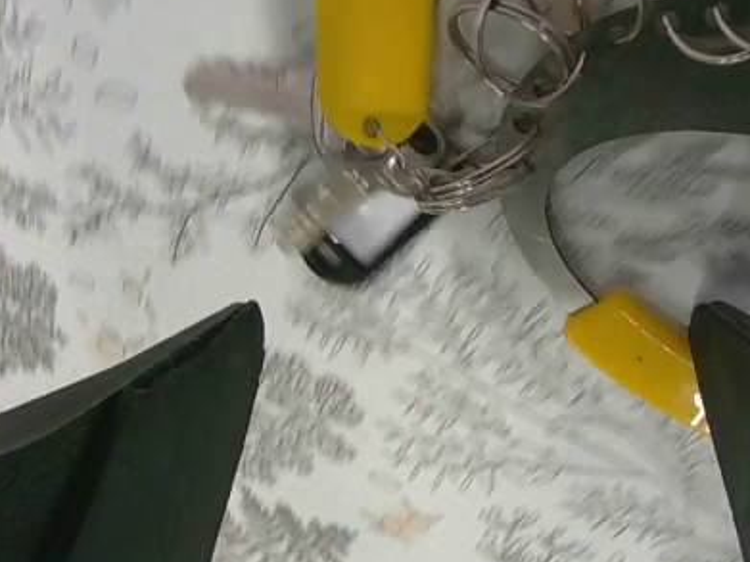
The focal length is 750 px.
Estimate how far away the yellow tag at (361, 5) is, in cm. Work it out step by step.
Physical span ≈ 1.9 cm
Edges: (317, 5), (432, 5)
Apparent span = 432 - 317 = 115 px
Depth = focal length × physical span / apparent span = 750 × 1.9 / 115 = 12.4 cm
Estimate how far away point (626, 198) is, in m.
0.144
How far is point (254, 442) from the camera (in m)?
0.216
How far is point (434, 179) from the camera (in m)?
0.146
